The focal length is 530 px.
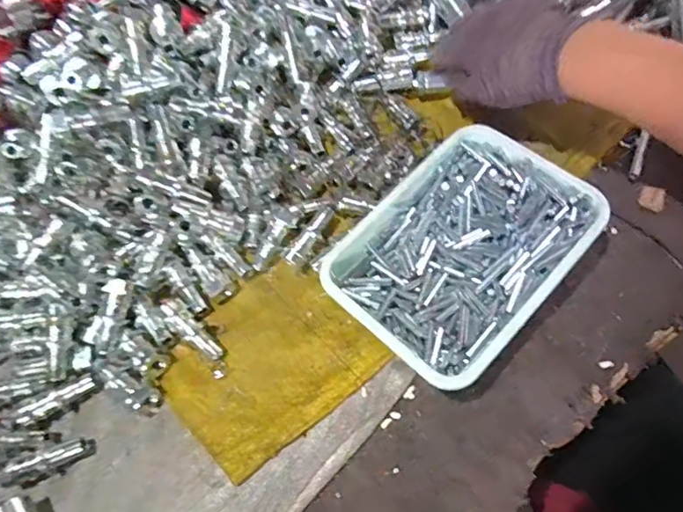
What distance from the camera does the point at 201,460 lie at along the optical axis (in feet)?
1.162

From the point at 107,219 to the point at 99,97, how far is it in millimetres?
95

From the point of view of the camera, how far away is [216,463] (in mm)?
349

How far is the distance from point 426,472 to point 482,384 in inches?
2.57

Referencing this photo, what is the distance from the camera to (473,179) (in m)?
0.382

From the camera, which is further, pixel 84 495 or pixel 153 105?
pixel 153 105

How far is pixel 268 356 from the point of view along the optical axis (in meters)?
0.377

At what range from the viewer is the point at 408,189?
38.5cm

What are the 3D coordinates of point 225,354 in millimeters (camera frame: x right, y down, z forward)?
(-81, 69, 383)

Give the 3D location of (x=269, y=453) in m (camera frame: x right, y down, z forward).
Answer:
(-0.045, 0.126, 0.345)

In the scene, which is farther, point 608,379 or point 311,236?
point 311,236

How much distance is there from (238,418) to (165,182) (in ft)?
0.566

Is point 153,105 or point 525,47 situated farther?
point 153,105

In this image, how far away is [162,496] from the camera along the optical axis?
34.8cm

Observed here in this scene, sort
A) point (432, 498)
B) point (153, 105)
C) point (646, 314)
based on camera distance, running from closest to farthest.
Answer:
point (432, 498), point (646, 314), point (153, 105)

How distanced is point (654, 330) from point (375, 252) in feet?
0.650

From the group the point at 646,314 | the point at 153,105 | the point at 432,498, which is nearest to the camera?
the point at 432,498

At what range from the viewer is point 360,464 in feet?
1.107

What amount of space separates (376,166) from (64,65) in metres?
0.240

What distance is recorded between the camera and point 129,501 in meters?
0.352

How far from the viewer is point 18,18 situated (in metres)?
0.435

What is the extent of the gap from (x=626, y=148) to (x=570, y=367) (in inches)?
7.36

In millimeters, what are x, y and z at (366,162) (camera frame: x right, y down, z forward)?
(20, -75, 424)
